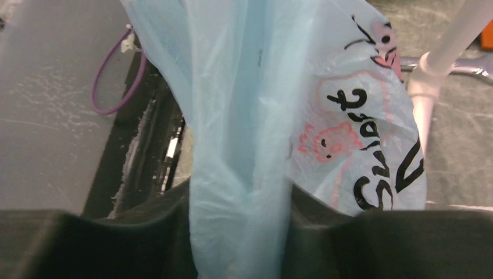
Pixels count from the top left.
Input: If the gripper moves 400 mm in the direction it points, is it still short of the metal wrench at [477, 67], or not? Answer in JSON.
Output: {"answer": false}
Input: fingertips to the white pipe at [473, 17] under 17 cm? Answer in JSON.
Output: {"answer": false}
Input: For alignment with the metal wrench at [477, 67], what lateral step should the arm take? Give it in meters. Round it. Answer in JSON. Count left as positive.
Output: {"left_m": -0.28}
